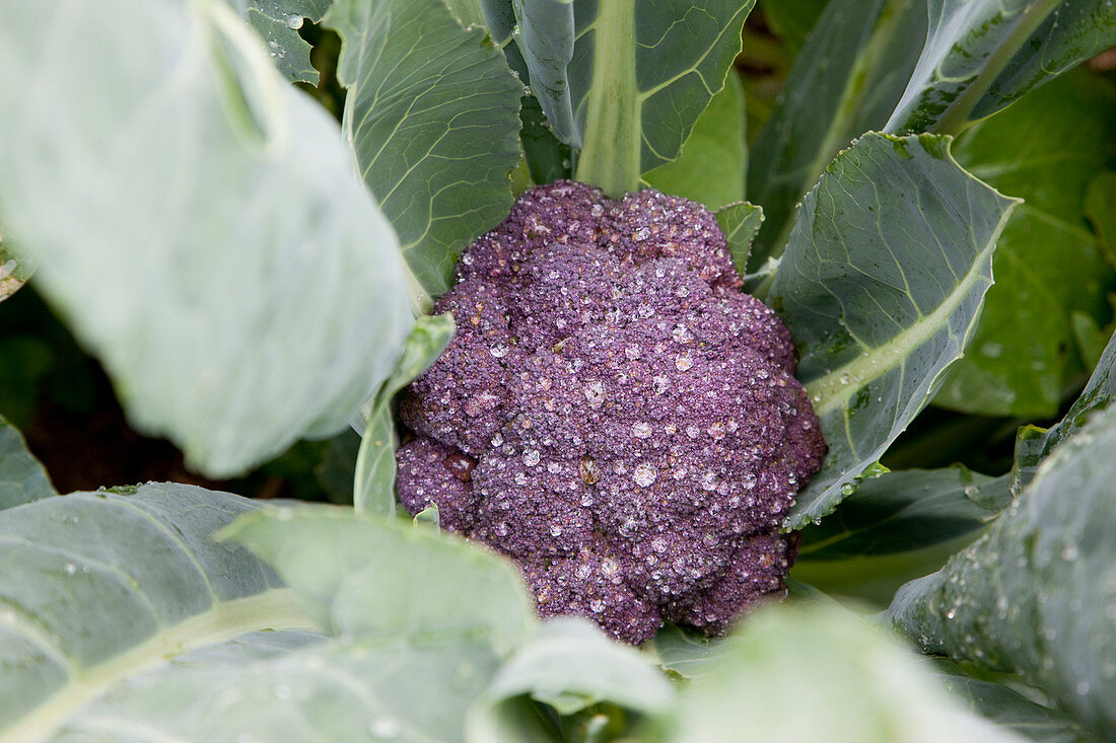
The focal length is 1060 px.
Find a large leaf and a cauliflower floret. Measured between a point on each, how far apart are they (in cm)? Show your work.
Large leaf: pixel (881, 295), depth: about 34.2 cm
Cauliflower floret: pixel (616, 413), depth: about 32.9 cm
Gap across the image: about 9.4 cm
Depth gap = 34.2 - 32.9 = 1.3 cm
Total distance = sqrt(gap across the image^2 + depth gap^2) = sqrt(9.4^2 + 1.3^2) = 9.5 cm
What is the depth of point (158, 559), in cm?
29.7
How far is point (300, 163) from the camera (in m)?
0.213
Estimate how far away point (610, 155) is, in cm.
37.9
